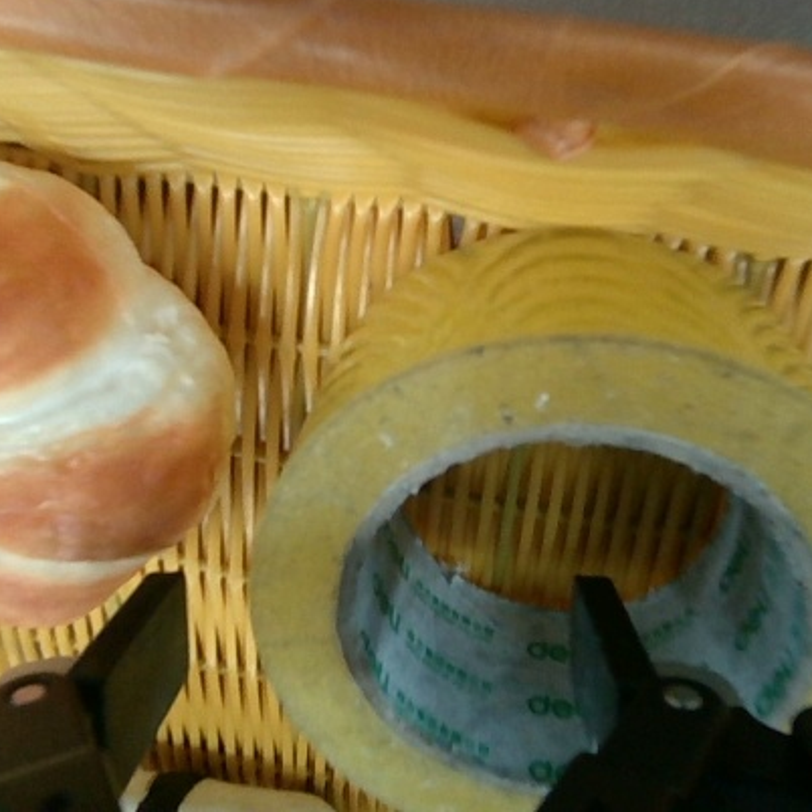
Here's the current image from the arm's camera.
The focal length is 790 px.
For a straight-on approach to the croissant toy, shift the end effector 5.1 cm to the left and 5.8 cm up.
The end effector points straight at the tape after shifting 3.1 cm to the right and 6.1 cm up.
